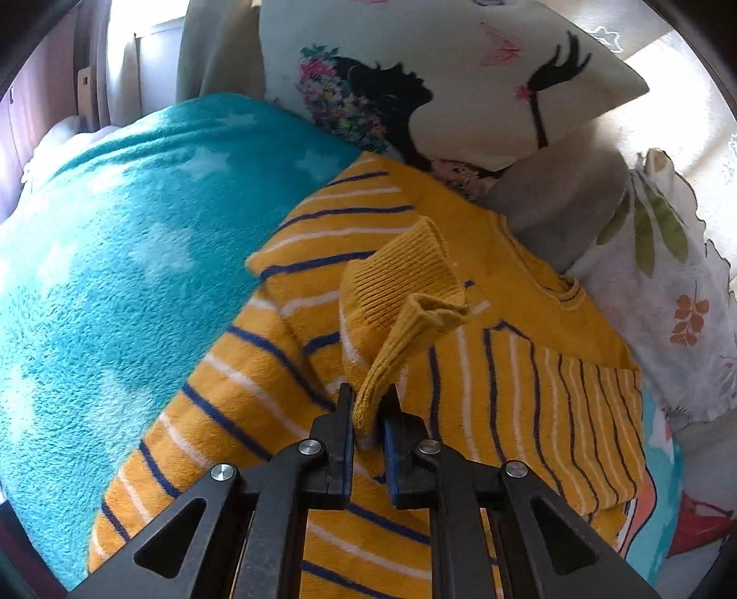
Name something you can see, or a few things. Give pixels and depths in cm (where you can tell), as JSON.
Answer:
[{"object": "small yellow sweater", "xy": [286, 368], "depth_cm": 12.3}, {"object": "floral cloth", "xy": [663, 295]}, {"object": "white pillow", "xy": [460, 78]}, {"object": "teal star-patterned fleece blanket", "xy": [115, 257]}]

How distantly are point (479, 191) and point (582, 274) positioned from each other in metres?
0.16

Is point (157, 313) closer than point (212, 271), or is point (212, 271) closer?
point (157, 313)

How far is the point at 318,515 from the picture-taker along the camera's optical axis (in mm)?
105

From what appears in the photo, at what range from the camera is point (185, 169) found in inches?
7.65

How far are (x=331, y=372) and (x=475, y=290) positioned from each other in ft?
0.40

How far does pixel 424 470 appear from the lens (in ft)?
0.23

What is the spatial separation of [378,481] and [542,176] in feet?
1.08

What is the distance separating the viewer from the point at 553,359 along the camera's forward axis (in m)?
0.19

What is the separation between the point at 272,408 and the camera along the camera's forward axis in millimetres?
116

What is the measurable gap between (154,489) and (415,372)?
5.57 inches

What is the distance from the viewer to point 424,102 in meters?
0.18

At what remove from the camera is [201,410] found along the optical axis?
0.10 metres

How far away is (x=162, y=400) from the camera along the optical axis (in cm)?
11.0

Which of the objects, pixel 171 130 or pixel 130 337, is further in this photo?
pixel 171 130

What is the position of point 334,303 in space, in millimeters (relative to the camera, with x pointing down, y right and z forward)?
(-6, -15, 141)

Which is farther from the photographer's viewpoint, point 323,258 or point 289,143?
point 289,143

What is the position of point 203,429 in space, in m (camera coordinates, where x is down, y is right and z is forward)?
(0.048, -0.067, 0.099)
